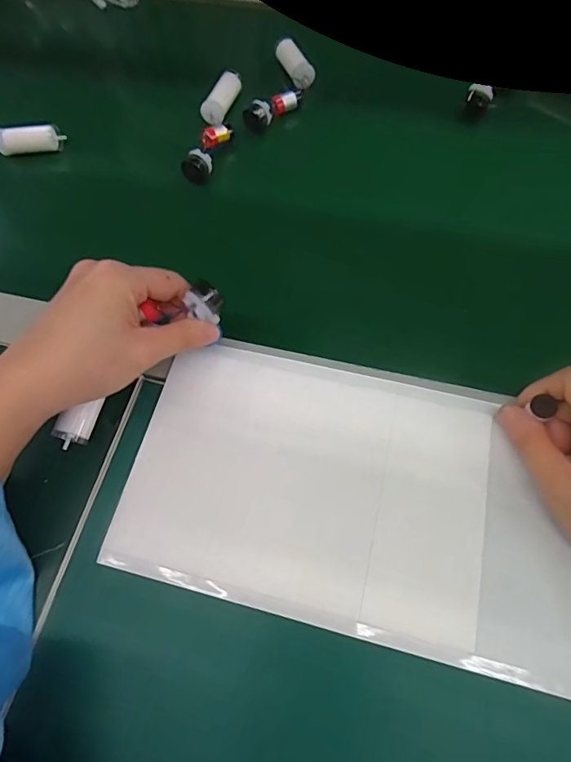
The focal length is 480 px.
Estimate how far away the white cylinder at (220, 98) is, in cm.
43.6
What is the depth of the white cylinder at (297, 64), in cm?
45.2
